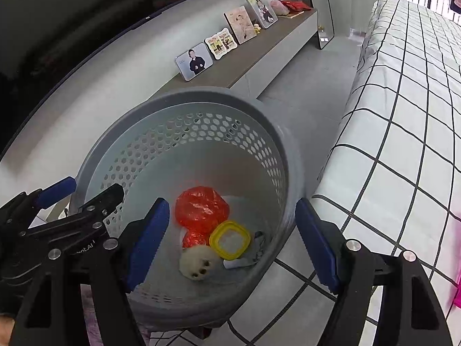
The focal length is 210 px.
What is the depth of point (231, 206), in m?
0.41
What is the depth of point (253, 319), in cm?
8.5
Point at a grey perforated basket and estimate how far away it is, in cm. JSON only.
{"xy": [180, 140], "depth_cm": 31.7}
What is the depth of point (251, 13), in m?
1.06
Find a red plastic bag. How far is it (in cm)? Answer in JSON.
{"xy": [201, 210], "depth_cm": 36.6}
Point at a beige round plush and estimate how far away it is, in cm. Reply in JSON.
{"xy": [199, 259], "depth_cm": 33.2}
